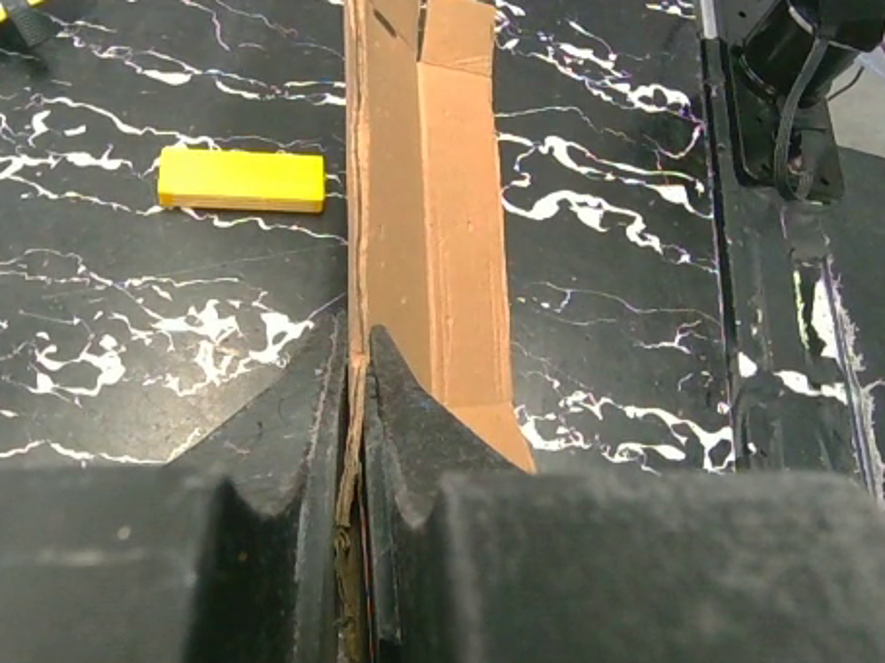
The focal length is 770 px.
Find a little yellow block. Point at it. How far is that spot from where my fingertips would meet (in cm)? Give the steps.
Where the fingertips would meet: at (354, 343), depth ≈ 14.9 cm
Little yellow block: at (253, 181), depth ≈ 40.7 cm
Forward = object depth - fingertip depth = 40.7 - 14.9 = 25.8 cm
Right of the fingertips ≈ -5.6 cm
Down from the fingertips ≈ -5.3 cm
Total distance = √(forward² + right² + down²) = √(25.8² + (-5.6)² + (-5.3)²) = 26.9 cm
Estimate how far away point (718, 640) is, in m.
0.029
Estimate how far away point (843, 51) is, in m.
0.456
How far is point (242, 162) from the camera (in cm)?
41.3
